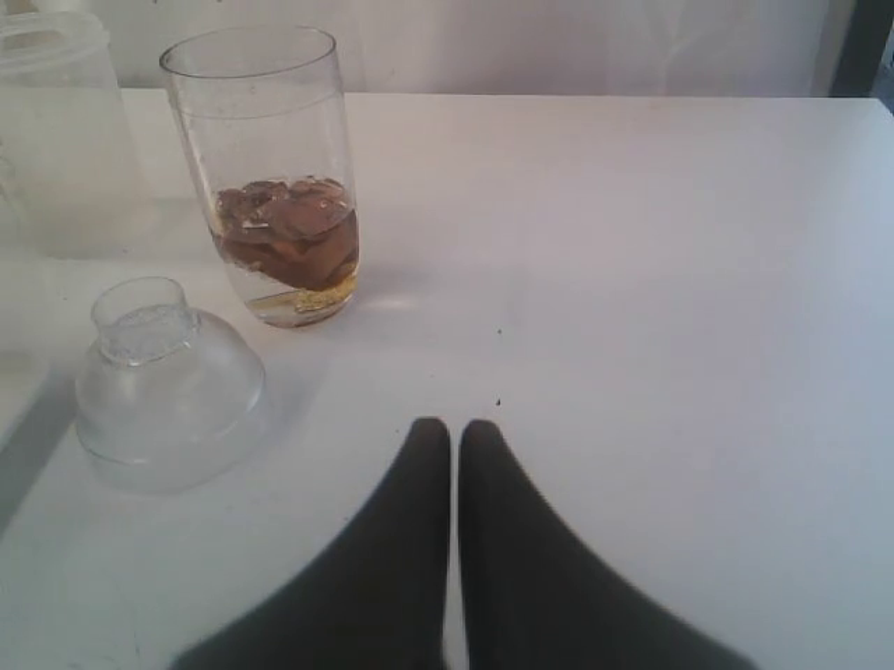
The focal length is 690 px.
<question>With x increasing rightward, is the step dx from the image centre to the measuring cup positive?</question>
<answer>No.</answer>
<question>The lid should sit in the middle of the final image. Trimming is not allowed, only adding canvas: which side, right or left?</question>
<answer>Left.</answer>
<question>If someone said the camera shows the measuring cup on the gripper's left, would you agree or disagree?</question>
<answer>Agree.</answer>
